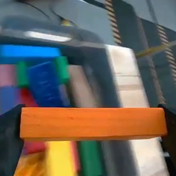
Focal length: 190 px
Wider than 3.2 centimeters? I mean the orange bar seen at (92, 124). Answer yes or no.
No.
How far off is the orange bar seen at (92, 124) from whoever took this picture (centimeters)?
8.9
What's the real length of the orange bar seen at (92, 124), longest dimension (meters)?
0.072
